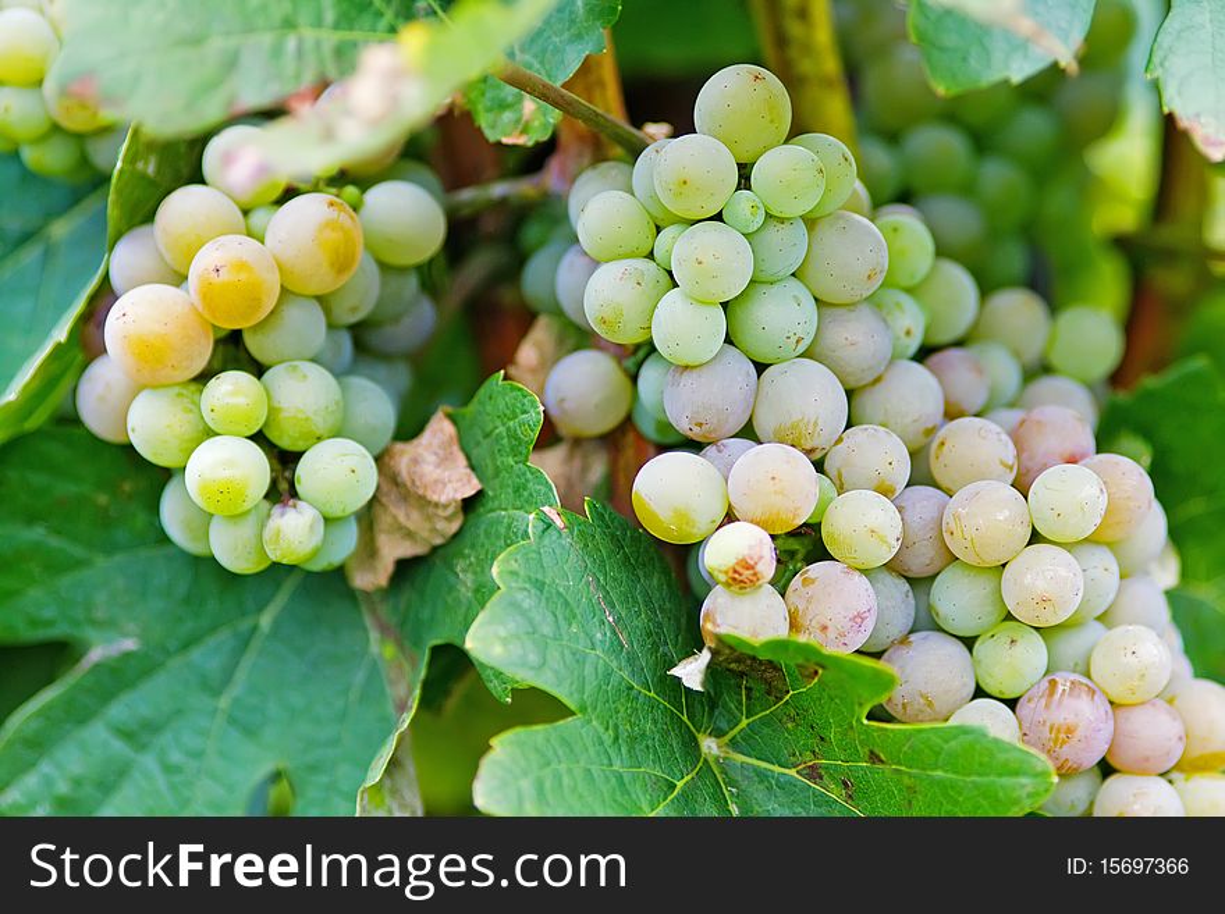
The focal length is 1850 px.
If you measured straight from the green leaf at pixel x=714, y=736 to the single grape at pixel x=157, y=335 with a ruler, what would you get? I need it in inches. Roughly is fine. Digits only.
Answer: 4
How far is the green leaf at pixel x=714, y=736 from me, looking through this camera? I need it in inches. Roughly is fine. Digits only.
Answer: 10
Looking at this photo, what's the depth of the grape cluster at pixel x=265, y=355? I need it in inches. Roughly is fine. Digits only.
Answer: 10
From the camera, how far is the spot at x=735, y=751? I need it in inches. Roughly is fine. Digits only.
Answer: 10
